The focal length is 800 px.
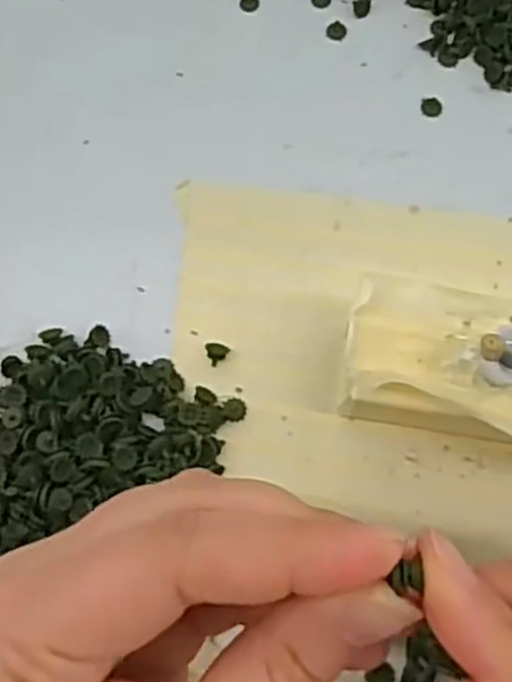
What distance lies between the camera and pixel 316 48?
0.28 metres

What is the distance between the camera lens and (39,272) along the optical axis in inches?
10.46

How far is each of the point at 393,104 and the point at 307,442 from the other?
119 millimetres

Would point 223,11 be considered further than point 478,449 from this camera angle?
Yes

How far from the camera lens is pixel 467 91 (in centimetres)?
27.2

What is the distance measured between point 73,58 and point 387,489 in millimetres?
183

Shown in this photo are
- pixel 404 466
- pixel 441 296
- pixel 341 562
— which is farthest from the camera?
pixel 404 466

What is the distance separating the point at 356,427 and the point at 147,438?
0.06 metres

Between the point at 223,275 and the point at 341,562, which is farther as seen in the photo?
the point at 223,275

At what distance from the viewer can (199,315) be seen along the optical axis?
26.0 centimetres

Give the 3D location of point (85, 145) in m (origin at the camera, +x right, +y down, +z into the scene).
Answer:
(-0.059, -0.068, 0.272)

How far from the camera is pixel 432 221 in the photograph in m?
0.26

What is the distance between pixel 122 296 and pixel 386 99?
114 millimetres

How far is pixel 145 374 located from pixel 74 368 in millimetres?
22

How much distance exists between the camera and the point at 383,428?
24.7 centimetres

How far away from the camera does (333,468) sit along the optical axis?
0.806 ft

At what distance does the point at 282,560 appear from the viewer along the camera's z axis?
0.514 feet

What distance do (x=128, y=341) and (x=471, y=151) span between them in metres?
0.13

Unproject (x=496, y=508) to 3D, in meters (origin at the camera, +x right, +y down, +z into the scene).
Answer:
(0.070, 0.048, 0.246)

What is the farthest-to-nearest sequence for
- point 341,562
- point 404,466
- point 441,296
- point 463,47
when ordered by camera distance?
point 463,47 > point 404,466 > point 441,296 > point 341,562

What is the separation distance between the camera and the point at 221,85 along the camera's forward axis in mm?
278

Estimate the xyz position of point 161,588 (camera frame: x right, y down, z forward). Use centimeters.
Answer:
(-1.7, 4.5, 15.6)

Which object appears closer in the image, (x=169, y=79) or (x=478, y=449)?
(x=478, y=449)
